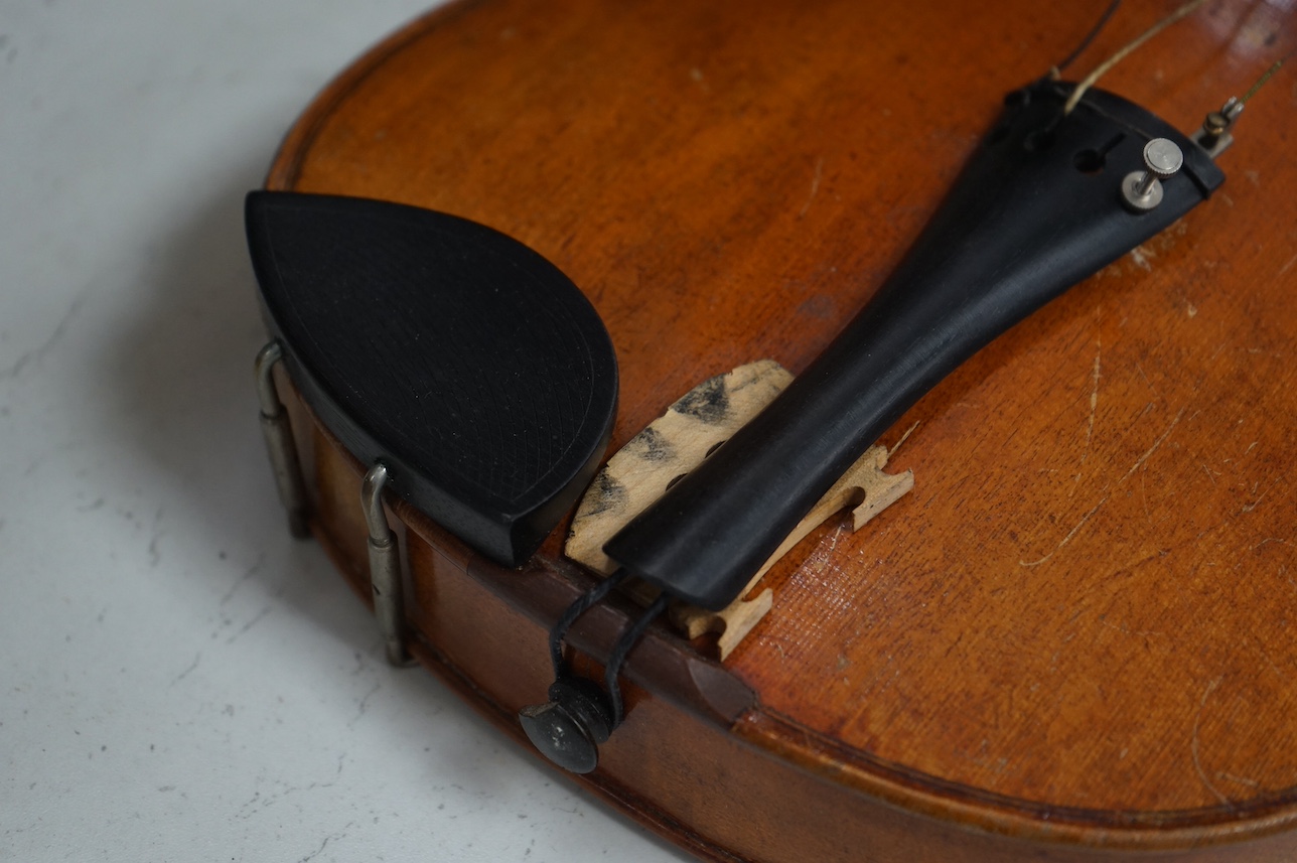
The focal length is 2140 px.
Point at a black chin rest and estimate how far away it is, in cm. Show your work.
Pixel: (438, 358)
Edge pixels: (252, 192), (581, 488)
Size in pixels = √((581 − 252)² + (488 − 192)²) = 443 px
True size ≈ 7.6 cm
Depth = focal length × true size / size in pixels = 2140 × 7.6 / 443 = 36.7 cm
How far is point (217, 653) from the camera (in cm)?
41.3
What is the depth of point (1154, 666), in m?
0.349
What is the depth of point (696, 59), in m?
0.439
